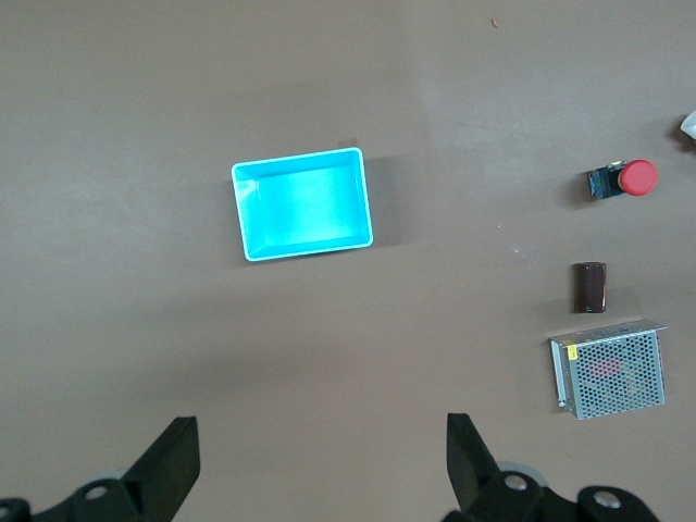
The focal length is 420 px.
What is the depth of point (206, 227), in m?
0.537
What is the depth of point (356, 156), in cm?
47.4
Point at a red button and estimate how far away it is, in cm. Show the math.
Position in the image: (638, 176)
Edge pixels: (625, 191), (652, 164)
Apparent size = √((652 - 625)² + (191 - 164)²) = 38 px
Physical size ≈ 3.8 cm
Depth = focal length × physical size / apparent size = 420 × 3.8 / 38 = 42.0 cm
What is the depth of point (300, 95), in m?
0.516
